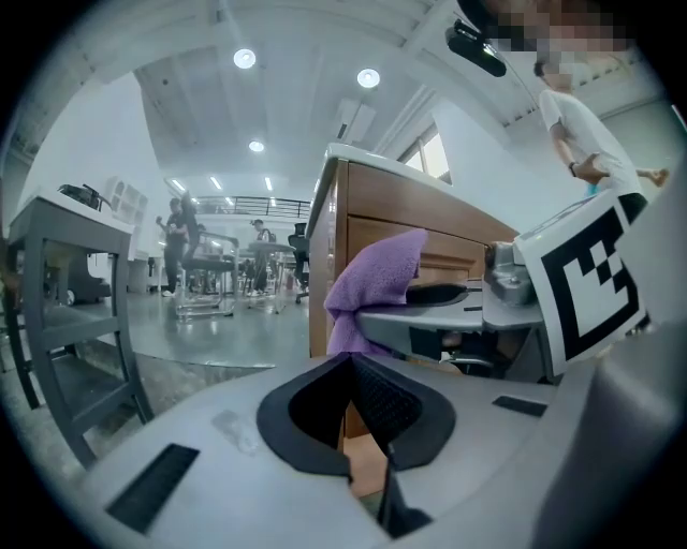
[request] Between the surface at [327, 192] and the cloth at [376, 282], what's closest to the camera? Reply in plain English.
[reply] The cloth at [376, 282] is in front.
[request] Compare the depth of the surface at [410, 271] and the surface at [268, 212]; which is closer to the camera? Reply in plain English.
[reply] Looks like the surface at [410, 271].
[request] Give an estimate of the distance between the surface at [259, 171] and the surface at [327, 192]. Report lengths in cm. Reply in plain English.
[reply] Somewhere around 635.1 centimeters.
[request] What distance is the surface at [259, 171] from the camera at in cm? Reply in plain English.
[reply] The surface at [259, 171] sits about 466.9 centimeters away.
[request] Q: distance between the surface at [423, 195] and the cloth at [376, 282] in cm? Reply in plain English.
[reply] 17.2 centimeters
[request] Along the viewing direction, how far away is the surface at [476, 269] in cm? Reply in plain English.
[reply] Around 24.3 centimeters.
